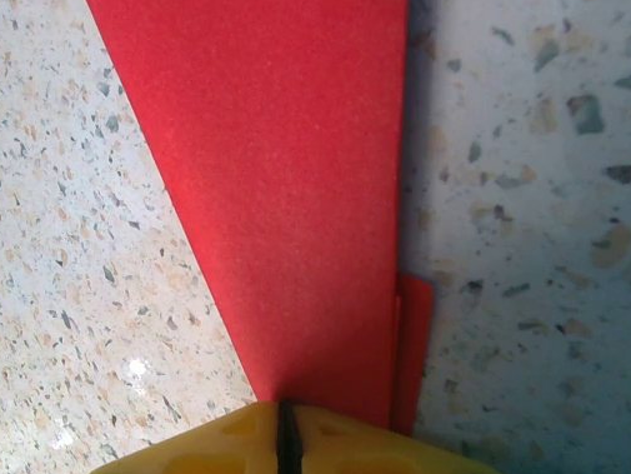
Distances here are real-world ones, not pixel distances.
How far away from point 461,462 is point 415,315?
0.021 m

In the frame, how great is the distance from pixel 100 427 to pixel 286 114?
105 mm

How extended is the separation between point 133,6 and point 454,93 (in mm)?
59

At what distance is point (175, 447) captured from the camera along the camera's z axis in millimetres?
69

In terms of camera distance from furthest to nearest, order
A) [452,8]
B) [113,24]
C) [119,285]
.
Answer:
1. [119,285]
2. [113,24]
3. [452,8]

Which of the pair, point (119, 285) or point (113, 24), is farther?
point (119, 285)

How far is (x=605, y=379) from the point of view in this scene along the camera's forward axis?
6.3cm

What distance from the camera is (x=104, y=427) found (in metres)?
0.129

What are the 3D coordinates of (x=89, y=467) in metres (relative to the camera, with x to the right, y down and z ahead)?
(-0.067, 0.068, 0.139)

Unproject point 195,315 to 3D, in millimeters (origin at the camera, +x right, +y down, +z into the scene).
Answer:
(-25, 16, 99)

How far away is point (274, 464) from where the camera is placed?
65mm

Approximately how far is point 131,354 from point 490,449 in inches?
3.19

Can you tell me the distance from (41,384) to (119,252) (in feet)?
0.220

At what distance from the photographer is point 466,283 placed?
0.227 ft

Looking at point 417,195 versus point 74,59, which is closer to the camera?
point 417,195

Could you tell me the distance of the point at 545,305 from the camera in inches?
2.54

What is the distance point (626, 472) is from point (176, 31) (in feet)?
0.304

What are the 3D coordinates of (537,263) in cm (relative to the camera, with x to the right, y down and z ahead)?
(2.8, 0.3, 6.4)

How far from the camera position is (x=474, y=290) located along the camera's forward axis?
69mm

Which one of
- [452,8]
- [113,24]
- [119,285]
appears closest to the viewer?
[452,8]

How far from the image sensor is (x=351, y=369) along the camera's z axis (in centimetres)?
8.1

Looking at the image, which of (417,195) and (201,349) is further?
(201,349)

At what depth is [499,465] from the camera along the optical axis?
0.239 feet
